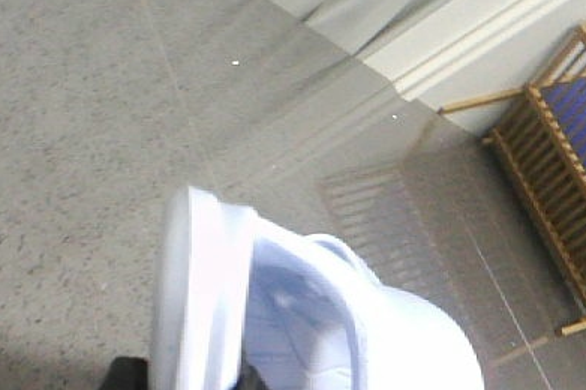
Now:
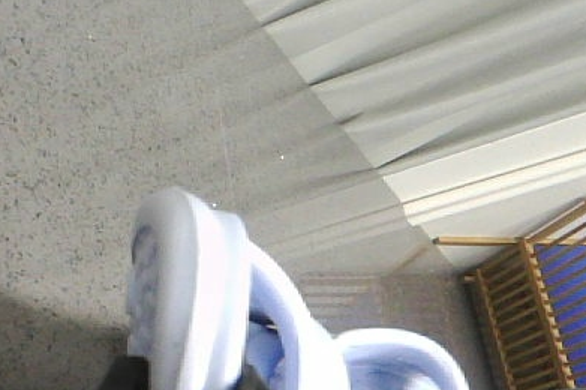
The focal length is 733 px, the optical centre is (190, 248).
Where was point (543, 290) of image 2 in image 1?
[558, 130]
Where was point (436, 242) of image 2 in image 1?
[442, 112]
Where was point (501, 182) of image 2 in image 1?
[483, 33]
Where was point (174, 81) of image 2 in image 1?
[103, 14]
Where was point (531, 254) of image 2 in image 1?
[538, 98]
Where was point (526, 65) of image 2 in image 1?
out of view
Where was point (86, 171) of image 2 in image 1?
[26, 105]
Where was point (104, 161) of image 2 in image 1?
[43, 94]
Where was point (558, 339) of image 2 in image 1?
[584, 173]
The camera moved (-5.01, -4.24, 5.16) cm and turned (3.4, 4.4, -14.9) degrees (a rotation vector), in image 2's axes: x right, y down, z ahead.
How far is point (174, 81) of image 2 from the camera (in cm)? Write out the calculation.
In image 1: (103, 14)
Lens distortion: small
Corrected for the turn = (103, 14) rotated by (-3.4, -4.4, 14.9) degrees = (105, 37)
Parallax in x = 105 - 174 = -69 px
Pixels from centre = 105 - 190 = -85 px
Depth = (focal length · move right - pixels from centre · move ahead) / parallax = (733 · (-5.01) - (-85) · 5.16) / (-69) = (-3672.33 - (-438.6)) / (-69) = -3233.73 / (-69) = 46.9 cm
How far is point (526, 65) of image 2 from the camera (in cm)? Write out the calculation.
In image 1: out of view, so can't triangulate
Estimated depth ≈ 82.8 cm
